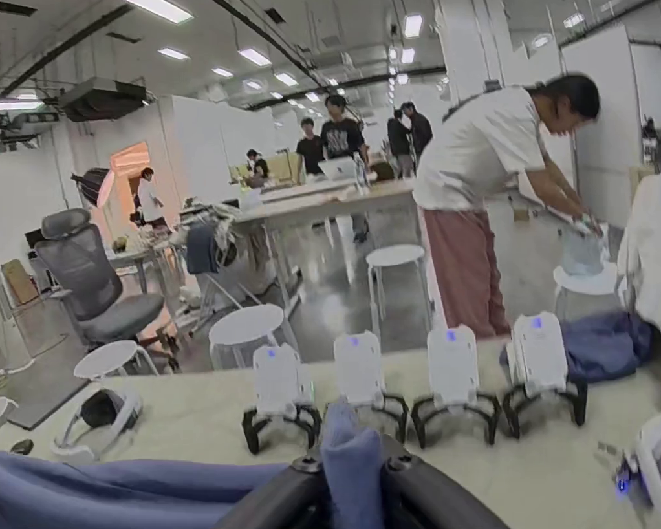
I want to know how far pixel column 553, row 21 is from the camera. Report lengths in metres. Around 5.375 metres.
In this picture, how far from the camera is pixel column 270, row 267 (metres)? About 2.681 metres.
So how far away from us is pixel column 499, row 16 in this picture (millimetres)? 4534 millimetres or so.
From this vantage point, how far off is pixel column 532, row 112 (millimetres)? Maybe 1030 millimetres.
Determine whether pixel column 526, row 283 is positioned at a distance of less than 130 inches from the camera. Yes.
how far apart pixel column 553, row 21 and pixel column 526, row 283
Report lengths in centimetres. About 662.0 centimetres, straight-line.
